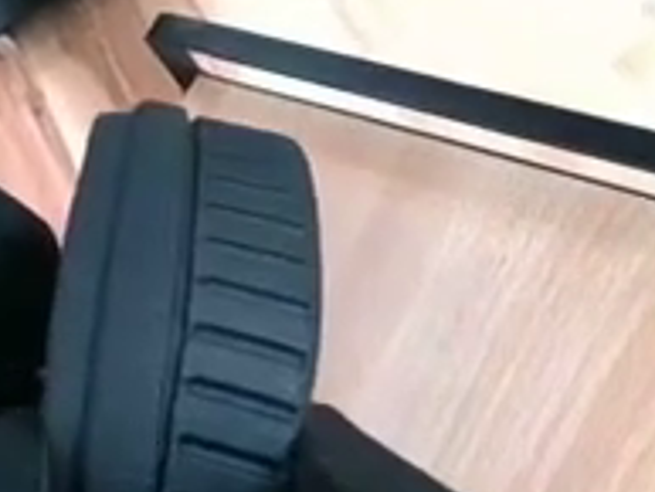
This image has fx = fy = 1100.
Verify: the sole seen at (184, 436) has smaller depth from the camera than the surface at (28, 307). yes
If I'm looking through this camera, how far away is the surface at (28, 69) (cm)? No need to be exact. 61 centimeters
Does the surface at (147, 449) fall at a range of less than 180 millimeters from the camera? yes
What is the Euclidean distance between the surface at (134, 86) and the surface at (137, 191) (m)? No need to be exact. 0.49 meters
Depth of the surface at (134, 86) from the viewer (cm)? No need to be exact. 59 centimeters
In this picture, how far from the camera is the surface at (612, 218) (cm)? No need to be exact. 33 centimeters
